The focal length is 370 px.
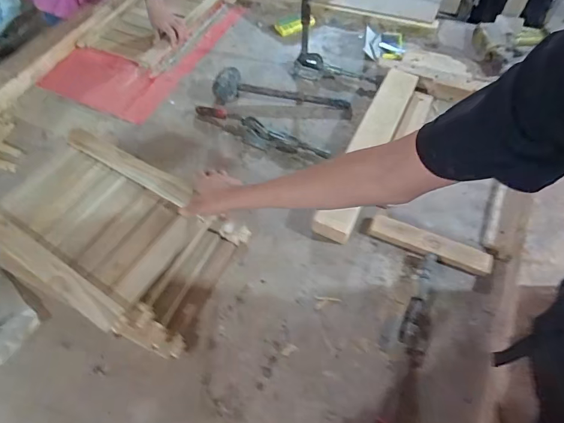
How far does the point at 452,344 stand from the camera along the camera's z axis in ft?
2.325

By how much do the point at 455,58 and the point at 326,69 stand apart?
13.80 inches

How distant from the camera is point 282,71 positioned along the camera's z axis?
1145 millimetres

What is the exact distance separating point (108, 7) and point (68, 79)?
361 mm

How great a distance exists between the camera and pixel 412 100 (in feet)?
3.422

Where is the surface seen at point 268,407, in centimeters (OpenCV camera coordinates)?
(-2.5, 33.3, 62.7)

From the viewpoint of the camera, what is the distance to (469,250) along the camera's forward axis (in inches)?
30.60

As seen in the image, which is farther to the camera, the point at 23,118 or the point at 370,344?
the point at 23,118

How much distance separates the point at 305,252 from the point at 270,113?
440 mm

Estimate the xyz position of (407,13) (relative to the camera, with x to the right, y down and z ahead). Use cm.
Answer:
(41.1, -65.7, 126.0)

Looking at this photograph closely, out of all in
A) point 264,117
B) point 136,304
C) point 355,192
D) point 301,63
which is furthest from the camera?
point 301,63

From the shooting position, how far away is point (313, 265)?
780mm

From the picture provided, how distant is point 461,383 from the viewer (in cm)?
66.7

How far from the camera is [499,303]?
29.27 inches

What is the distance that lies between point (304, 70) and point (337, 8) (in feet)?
1.019

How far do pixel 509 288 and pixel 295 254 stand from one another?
41.8 centimetres

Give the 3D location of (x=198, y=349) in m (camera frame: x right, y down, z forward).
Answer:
(-0.156, 0.258, 0.679)

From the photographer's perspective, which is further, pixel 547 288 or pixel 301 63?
pixel 301 63

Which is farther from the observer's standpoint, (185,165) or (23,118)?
(23,118)

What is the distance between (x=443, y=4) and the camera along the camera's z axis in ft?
4.305

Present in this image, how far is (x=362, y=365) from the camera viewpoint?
67.5 cm

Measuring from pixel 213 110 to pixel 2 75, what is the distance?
747 millimetres

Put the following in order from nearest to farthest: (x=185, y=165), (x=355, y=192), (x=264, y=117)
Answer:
(x=355, y=192)
(x=185, y=165)
(x=264, y=117)
